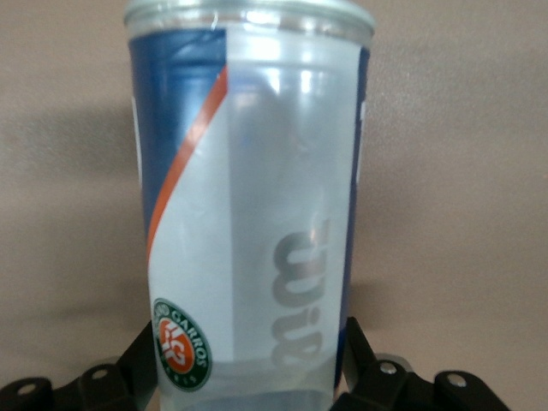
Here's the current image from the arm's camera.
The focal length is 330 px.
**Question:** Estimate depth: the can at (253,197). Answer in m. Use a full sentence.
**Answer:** Seen from the camera, the can at (253,197) lies at a depth of 0.093 meters.

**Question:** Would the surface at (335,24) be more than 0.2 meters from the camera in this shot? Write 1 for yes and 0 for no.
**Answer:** 0

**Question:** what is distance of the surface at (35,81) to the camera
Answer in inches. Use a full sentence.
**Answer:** The range from the camera to the surface at (35,81) is 5.6 inches.

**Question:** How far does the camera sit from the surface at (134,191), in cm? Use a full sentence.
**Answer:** The surface at (134,191) appears at a camera distance of 15.5 centimeters.

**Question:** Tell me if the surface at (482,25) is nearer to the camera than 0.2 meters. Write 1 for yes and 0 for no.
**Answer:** 1

